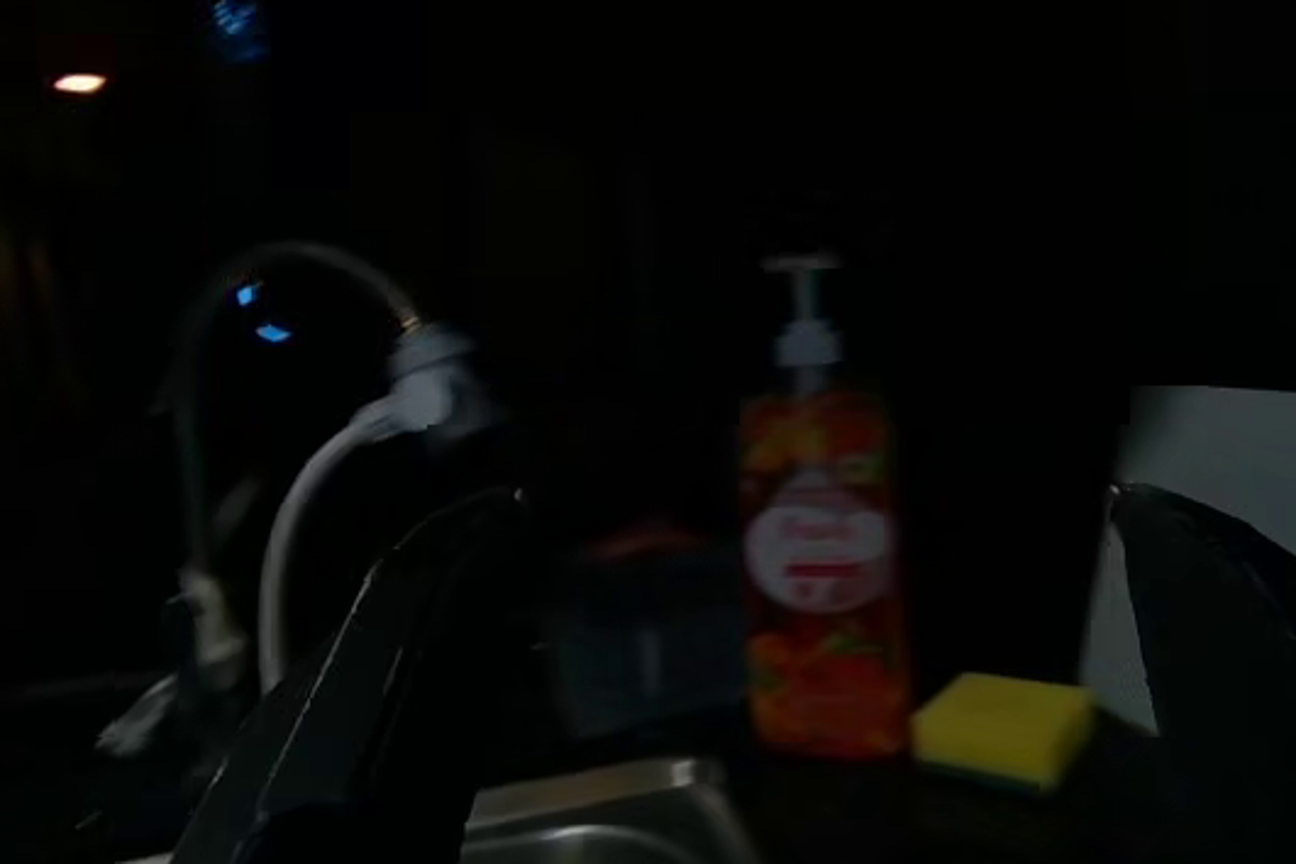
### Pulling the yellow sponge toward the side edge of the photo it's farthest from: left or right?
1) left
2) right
1)

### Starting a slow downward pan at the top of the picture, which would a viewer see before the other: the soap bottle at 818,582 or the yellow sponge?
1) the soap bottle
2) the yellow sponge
1)

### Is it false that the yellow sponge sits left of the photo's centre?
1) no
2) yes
2)

